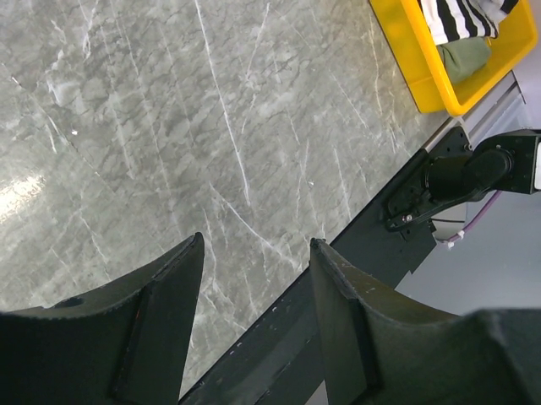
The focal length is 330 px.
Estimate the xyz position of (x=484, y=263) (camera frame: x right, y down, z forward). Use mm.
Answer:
(362, 99, 550)

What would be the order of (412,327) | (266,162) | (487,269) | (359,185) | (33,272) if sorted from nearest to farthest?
(412,327) → (33,272) → (266,162) → (359,185) → (487,269)

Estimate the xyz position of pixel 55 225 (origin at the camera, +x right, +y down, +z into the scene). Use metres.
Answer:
(-0.180, 0.018, 0.275)

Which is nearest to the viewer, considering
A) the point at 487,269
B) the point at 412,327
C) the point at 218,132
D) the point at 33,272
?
the point at 412,327

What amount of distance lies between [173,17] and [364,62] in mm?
243

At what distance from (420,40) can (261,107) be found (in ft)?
0.704

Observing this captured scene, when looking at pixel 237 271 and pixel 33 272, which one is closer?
pixel 33 272

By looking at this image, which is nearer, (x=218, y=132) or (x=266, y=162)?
(x=218, y=132)

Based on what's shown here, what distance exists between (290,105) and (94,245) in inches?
9.78

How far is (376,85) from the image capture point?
17.19 inches

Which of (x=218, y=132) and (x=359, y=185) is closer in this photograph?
(x=218, y=132)

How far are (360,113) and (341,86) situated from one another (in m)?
0.043

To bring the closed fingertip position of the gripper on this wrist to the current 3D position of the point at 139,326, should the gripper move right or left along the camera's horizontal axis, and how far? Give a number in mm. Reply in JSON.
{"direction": "left", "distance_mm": 25}

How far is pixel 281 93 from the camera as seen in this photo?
372 millimetres

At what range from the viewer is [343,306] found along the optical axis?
0.279ft

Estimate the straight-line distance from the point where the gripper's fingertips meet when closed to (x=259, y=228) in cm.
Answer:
21.2

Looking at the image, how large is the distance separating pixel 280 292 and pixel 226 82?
235 millimetres

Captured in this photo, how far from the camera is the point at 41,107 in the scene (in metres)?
0.270

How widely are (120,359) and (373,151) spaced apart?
0.416 metres

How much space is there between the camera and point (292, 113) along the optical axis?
0.379 m

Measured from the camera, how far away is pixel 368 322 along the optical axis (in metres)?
0.064

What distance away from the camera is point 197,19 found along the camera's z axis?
32.9cm

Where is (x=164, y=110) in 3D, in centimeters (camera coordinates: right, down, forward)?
(-10.0, -9.0, 31.5)

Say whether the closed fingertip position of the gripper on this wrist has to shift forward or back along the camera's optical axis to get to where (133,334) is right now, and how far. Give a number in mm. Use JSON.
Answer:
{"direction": "back", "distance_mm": 74}

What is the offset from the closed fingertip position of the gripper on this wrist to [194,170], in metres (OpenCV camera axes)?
(-0.068, -0.052, 0.179)

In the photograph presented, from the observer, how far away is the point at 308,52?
0.388m

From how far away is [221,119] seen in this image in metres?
0.341
